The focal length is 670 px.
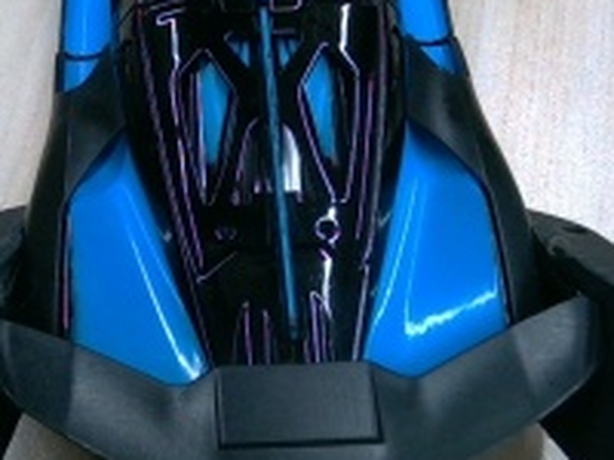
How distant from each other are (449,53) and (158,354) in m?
0.055

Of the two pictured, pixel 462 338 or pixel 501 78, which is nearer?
pixel 462 338

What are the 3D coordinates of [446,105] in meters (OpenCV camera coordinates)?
(0.017, -0.016, 0.087)

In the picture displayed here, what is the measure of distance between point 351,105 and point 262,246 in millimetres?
21

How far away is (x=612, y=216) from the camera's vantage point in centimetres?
12.4

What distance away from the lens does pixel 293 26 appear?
8.2 cm

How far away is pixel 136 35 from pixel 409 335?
0.049m

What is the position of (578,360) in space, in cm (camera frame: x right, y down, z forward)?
(2.8, 1.3, 7.4)

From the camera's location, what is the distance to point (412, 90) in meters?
0.087

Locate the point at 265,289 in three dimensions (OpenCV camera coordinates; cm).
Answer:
(-0.5, 0.7, 7.3)

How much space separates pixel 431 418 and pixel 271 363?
17 millimetres

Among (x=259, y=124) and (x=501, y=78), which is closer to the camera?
(x=259, y=124)

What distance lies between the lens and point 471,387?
6.9 cm

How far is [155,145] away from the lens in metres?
0.078

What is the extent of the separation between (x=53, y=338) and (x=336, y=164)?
3.7 centimetres

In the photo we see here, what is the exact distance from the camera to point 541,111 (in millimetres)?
132

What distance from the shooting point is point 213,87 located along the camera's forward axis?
7.9cm

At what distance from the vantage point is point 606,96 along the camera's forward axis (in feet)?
0.444

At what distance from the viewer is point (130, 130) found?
3.16 inches

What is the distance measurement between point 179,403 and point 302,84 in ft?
0.130

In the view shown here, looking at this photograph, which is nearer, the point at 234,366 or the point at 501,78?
the point at 234,366
